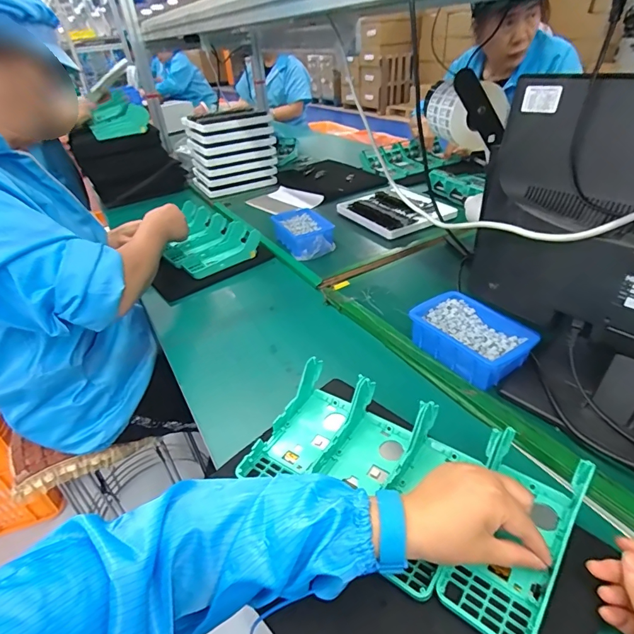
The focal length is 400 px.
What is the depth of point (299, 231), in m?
0.879
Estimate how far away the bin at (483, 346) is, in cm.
55.9
